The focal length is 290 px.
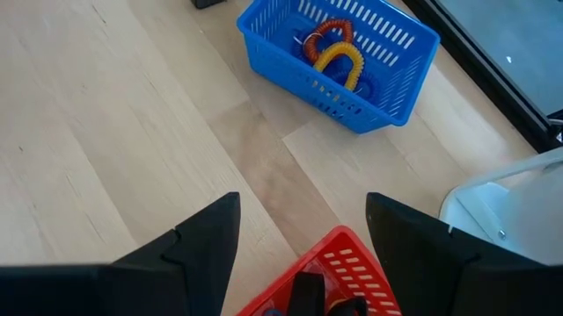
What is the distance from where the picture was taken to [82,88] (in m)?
0.236

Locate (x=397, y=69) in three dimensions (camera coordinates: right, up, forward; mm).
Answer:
(120, 89, 292)

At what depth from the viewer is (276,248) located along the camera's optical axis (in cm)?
22.6

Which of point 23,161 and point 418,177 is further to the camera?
point 418,177

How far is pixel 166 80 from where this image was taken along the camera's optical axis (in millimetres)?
254

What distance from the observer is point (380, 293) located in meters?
0.189

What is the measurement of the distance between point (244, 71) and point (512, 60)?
1.976 meters

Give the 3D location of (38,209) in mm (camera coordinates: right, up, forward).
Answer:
(-172, -38, 202)

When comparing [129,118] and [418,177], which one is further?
[418,177]

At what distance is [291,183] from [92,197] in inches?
6.04

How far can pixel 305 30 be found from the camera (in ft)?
0.976

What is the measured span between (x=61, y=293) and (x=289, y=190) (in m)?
0.213

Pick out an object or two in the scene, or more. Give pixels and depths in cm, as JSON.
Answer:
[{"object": "blue basket", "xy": [339, 57], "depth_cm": 26.9}, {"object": "red basket", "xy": [330, 272], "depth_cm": 22.4}]

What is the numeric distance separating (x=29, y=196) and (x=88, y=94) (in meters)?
0.089

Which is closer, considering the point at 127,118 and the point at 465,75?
the point at 127,118

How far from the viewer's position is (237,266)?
216 mm

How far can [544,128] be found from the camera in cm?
30.4

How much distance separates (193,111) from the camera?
25.0 cm
